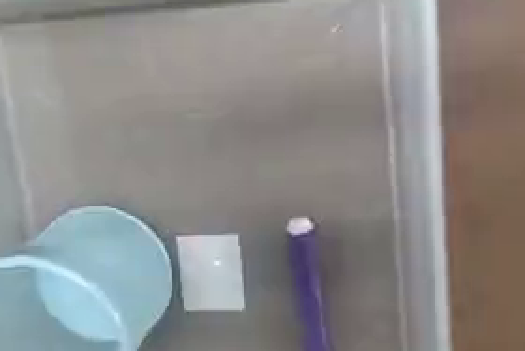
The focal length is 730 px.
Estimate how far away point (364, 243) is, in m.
0.41
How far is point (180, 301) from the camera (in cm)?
42.3
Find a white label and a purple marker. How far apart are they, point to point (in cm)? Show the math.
White label: pixel (209, 259), depth ≈ 41.6 cm
Purple marker: pixel (304, 237), depth ≈ 40.5 cm
Offset across the image ≈ 5.7 cm
Depth offset = 41.6 − 40.5 = 1.1 cm
Distance = √(offset across the image² + depth offset²) = √(5.7² + 1.1²) = 5.8 cm
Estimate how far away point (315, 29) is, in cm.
38.3
